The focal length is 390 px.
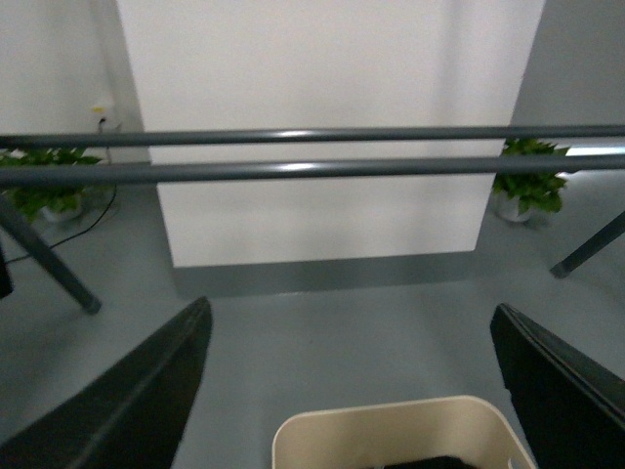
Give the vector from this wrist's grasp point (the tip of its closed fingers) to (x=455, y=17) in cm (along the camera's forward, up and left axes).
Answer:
(70.5, 48.5, -29.0)

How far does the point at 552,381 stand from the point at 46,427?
90mm

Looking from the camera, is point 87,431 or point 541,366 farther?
point 541,366

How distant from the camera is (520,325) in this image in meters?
0.09

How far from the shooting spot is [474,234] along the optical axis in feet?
3.85

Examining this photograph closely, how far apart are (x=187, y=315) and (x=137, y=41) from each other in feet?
2.82

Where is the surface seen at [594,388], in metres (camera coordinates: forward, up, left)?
(0.068, -0.026, -0.050)

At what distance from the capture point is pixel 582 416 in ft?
0.23

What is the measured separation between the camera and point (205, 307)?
92mm

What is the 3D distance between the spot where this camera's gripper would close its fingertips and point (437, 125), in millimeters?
931

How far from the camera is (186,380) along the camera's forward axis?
0.09 m

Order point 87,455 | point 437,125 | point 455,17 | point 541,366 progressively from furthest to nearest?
point 437,125 → point 455,17 → point 541,366 → point 87,455

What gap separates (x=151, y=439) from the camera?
0.07m

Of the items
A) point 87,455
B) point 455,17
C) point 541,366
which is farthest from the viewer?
point 455,17

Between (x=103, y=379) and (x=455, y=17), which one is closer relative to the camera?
(x=103, y=379)

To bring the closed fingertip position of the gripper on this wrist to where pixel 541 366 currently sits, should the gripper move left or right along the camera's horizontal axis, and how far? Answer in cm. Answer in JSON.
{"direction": "right", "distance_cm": 3.7}

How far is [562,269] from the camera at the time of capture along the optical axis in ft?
4.18

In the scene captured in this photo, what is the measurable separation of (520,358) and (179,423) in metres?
0.07

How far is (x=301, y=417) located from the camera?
0.56 m

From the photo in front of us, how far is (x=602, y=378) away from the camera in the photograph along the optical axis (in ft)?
0.23

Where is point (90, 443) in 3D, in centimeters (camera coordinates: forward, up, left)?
(5.6, -2.9, 3.2)

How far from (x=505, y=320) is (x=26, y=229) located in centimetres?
94.9

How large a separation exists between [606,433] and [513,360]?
0.080ft

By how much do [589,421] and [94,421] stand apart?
0.08m

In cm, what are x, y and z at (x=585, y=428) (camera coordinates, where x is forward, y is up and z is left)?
(6.9, -3.4, -4.9)

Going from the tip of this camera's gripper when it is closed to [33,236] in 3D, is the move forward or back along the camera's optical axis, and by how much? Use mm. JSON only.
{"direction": "forward", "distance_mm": 718}
